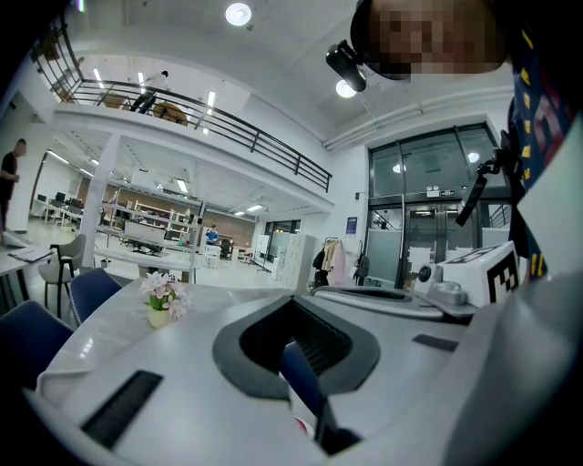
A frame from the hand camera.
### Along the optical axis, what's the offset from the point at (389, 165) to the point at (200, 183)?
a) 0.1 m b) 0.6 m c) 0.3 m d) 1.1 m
b) 0.6 m

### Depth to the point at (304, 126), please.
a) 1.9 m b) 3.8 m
b) 3.8 m

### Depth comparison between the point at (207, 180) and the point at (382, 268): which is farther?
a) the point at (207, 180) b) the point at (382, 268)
a) the point at (207, 180)

